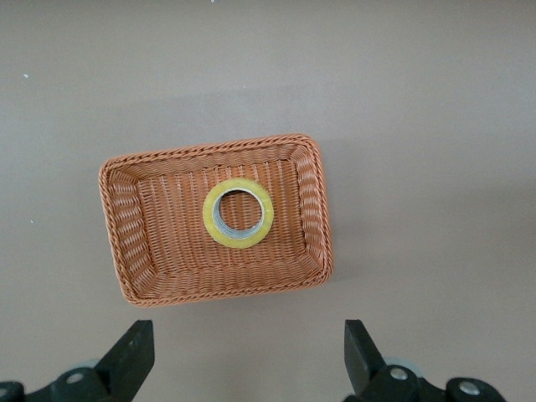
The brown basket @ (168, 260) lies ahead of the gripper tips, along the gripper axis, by 40.4 cm.
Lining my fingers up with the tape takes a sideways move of 5.9 cm left.
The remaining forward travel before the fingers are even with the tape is 35.9 cm.
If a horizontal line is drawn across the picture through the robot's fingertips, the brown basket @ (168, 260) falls above it.
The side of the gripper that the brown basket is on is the left.
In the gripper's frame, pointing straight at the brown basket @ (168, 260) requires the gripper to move down.
